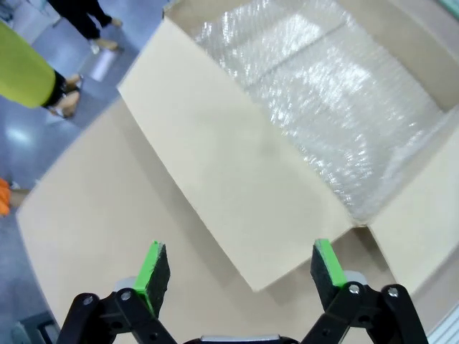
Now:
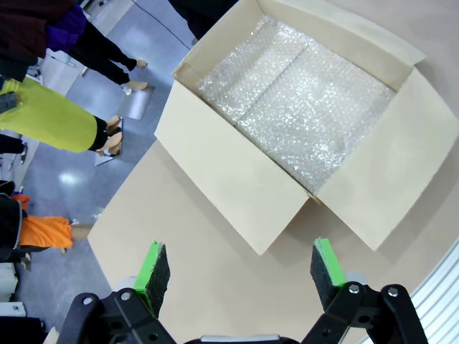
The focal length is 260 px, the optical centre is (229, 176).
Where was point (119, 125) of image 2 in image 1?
[78, 84]
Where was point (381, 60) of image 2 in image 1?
[440, 66]
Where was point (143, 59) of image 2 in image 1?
[119, 18]
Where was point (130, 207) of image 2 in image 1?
[69, 185]
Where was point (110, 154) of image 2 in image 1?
[63, 115]
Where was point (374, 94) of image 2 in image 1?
[418, 103]
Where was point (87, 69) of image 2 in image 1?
[59, 19]
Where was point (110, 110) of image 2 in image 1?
[72, 67]
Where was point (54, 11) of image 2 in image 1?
out of view
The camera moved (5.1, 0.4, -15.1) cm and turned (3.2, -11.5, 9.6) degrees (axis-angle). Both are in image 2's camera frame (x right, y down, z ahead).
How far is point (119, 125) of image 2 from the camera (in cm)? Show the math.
In image 1: (78, 84)
Lens distortion: too large to triangulate
Depth ≈ 204.1 cm
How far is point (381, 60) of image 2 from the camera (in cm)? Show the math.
In image 1: (440, 66)
Lens distortion: too large to triangulate
Depth ≈ 34.3 cm
